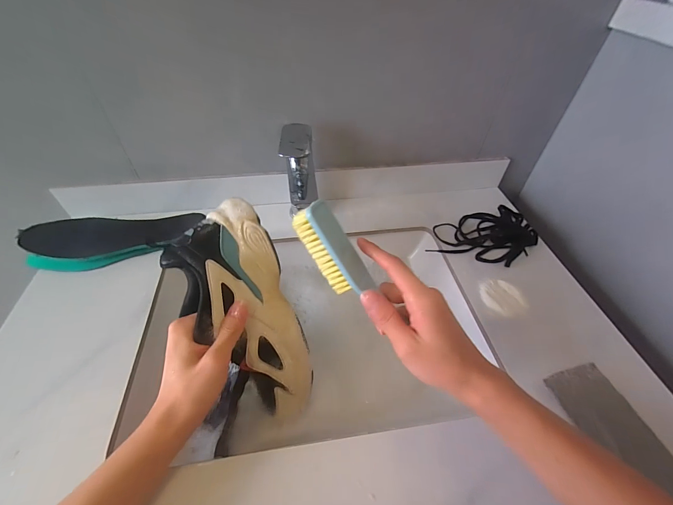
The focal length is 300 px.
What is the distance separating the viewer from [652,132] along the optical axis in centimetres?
42.6

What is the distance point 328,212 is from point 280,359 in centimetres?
18.2

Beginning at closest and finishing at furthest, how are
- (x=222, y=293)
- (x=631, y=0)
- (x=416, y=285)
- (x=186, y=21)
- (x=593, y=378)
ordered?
1. (x=416, y=285)
2. (x=222, y=293)
3. (x=593, y=378)
4. (x=631, y=0)
5. (x=186, y=21)

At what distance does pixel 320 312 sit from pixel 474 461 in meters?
0.288

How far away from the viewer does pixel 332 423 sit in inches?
16.25

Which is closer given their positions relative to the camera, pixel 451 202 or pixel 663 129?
pixel 663 129

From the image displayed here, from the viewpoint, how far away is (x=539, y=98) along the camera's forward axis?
1.827ft

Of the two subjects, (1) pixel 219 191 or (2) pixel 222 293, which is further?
(1) pixel 219 191

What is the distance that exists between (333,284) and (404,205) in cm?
33.5

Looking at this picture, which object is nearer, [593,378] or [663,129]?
[593,378]

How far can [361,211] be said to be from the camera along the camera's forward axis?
561 millimetres

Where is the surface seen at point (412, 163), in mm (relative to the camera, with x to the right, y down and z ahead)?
(146, -172, 589)

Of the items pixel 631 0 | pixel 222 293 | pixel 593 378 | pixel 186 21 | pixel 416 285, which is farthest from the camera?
pixel 186 21

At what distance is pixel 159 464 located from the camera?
0.280 m

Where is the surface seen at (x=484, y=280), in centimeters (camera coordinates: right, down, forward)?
(22.2, 4.3, 45.7)

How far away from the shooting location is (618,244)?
0.488 metres

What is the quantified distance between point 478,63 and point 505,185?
0.827 feet

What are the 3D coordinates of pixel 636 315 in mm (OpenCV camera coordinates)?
(459, 96, 466)

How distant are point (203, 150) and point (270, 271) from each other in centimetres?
37.2

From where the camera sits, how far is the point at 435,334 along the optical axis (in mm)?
263

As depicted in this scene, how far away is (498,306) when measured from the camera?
0.430 metres

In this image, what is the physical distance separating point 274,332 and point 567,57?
63.1 centimetres

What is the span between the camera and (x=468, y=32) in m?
0.545
